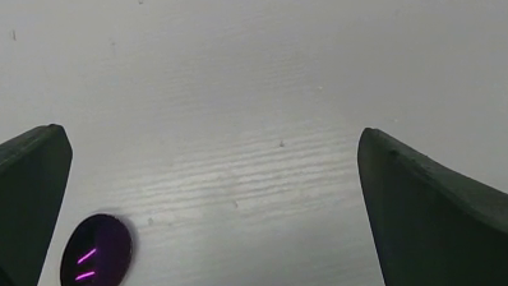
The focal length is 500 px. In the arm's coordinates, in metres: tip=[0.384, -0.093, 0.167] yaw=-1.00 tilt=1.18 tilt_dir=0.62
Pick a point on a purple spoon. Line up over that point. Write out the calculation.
Purple spoon: pixel (97, 254)
Going straight down, the gripper lands at: (244, 183)
Error right in the image ≈ -0.080 m
Error up in the image ≈ -0.040 m
Image right, in the arm's axes = (cos(yaw), sin(yaw)) = (cos(-1.00), sin(-1.00)) = (0.540, -0.841)
Image up, in the arm's axes = (-sin(yaw), cos(yaw)) = (0.841, 0.540)
Move = error right * image right + error up * image up = -0.080 * (0.540, -0.841) + (-0.040) * (0.841, 0.540) = (-0.077, 0.046) m
Target = tip + move = (0.384, -0.093) + (-0.077, 0.046) = (0.307, -0.047) m
Distance to move = sqrt((-0.077)^2 + 0.046^2) = 0.090 m
Lined up already (within 0.02 m)? 0.090 >= 0.02, so no
